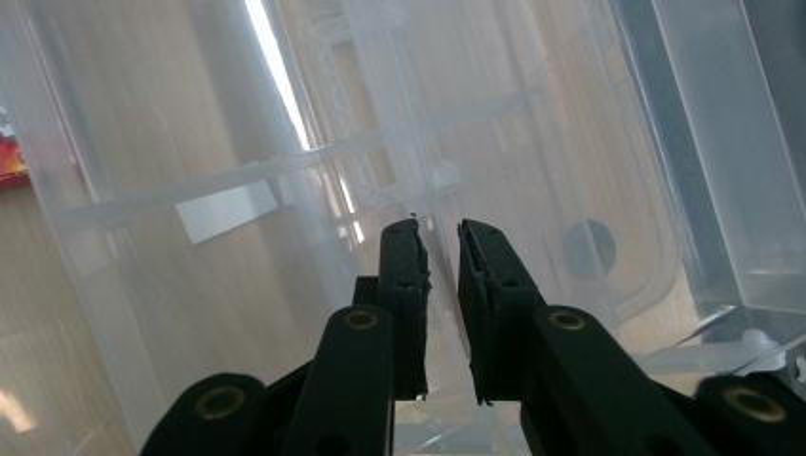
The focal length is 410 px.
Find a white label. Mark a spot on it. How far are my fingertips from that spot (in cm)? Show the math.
Where the fingertips would meet: pixel (434, 259), depth: about 11.2 cm
White label: pixel (227, 209), depth: about 23.9 cm
Forward = object depth - fingertip depth = 23.9 - 11.2 = 12.7 cm
Right of the fingertips: about -11.0 cm
Down from the fingertips: about -1.9 cm
Total distance = sqrt(forward^2 + right^2 + down^2) = sqrt(12.7^2 + (-11.0)^2 + (-1.9)^2) = 16.9 cm
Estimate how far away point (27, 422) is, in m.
0.210
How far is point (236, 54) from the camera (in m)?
0.246
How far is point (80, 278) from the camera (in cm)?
21.8
